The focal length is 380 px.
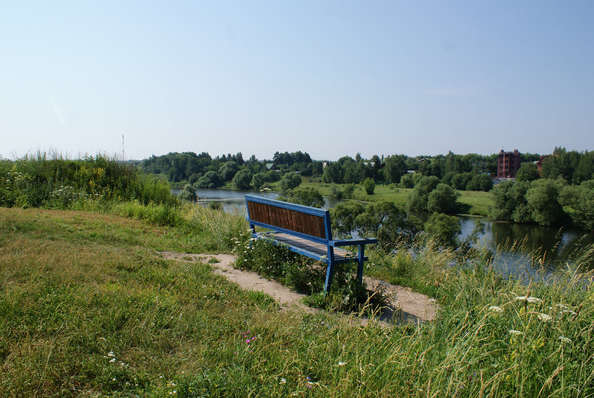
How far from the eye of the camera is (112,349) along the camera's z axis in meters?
2.58

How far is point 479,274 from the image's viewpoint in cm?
561

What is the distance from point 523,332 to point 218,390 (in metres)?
1.93

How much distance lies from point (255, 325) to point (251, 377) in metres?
0.84

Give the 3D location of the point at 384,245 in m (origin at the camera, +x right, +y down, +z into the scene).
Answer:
(1.91, 1.01, 8.32)

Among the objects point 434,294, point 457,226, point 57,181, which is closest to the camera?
point 434,294

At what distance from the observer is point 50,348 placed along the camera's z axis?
2428 millimetres

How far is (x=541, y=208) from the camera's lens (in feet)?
156

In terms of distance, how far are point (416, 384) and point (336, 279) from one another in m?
2.44

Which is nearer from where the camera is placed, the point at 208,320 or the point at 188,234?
the point at 208,320

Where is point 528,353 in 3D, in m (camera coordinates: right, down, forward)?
(1.35, 0.90, 2.23)

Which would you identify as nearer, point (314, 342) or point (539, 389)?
point (539, 389)

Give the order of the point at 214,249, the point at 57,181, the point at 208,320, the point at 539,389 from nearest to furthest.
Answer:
the point at 539,389 < the point at 208,320 < the point at 214,249 < the point at 57,181

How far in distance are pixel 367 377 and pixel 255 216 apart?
423 centimetres

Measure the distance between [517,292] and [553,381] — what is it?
5.12 ft

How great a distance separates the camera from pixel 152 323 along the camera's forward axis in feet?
9.66

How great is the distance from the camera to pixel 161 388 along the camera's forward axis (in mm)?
2139

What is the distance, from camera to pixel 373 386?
2164mm

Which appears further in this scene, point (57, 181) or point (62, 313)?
point (57, 181)

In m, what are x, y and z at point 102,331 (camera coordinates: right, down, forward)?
(-1.40, 0.95, 2.76)

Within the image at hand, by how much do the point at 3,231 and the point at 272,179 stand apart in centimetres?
6273

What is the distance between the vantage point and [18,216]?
7.02 m

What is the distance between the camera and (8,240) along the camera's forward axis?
16.3ft
